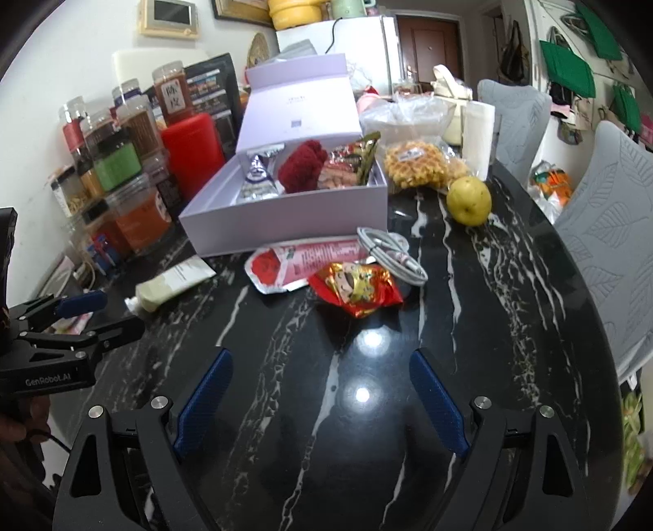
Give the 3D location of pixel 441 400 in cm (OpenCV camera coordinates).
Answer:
(4.5, 4.6, 7.9)

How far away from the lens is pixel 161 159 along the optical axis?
1.014 ft

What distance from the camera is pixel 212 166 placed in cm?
37.6

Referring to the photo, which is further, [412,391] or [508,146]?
[508,146]

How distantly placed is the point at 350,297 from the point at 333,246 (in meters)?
0.078

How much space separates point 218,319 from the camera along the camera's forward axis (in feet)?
0.678

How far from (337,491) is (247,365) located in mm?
108

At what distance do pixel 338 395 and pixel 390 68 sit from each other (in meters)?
1.157

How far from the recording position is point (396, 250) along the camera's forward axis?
0.213 metres

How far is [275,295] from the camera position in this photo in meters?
0.216

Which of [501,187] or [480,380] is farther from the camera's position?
[501,187]

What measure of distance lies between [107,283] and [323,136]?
1.381 ft

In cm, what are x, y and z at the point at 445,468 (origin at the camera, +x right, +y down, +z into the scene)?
(7.1, 10.9, 10.1)

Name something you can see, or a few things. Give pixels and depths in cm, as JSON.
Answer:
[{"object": "red-gold snack packet", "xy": [355, 288], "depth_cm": 17.4}, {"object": "pink-red pouch", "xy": [306, 266], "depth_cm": 22.3}, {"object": "lemon", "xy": [468, 200], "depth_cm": 21.6}, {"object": "pale green hand-cream tube", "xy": [174, 284], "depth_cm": 22.9}, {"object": "open lilac box", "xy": [286, 223], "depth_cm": 24.3}, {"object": "red scrunchie", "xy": [302, 172], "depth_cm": 28.8}]

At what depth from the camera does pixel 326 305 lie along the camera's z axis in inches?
7.94

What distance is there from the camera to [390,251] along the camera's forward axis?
20.9 centimetres

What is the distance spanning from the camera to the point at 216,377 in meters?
0.094

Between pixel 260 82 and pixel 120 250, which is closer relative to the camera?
pixel 120 250
